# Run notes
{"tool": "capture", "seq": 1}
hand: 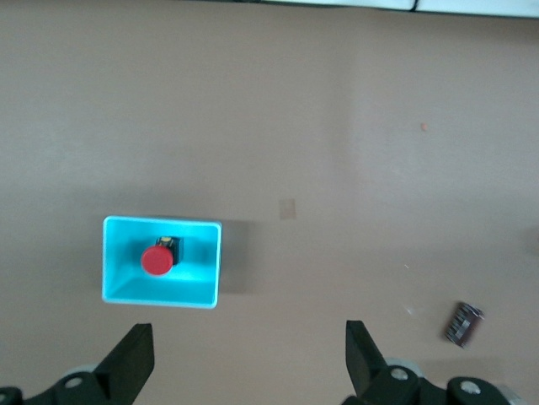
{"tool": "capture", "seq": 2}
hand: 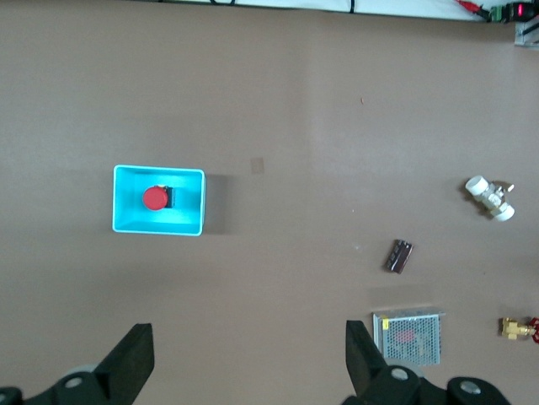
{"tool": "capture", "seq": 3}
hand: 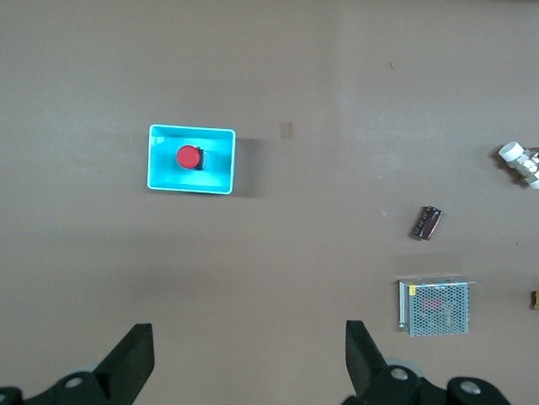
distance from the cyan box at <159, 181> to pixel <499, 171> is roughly 0.635 m
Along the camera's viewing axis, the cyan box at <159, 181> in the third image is 0.588 m out.
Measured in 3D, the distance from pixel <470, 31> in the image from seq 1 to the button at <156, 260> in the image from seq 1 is 0.527 m.
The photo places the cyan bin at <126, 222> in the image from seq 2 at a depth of 0.564 m.
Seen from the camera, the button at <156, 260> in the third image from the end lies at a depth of 0.398 m.
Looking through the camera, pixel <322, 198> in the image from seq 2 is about 0.612 m away.
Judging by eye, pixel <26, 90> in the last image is 0.603 m from the camera.
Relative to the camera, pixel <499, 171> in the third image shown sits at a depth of 0.613 m.
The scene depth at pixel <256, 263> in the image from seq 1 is 0.480 m.
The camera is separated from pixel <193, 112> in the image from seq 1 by 0.455 m.
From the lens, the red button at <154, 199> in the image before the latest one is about 0.518 m away.
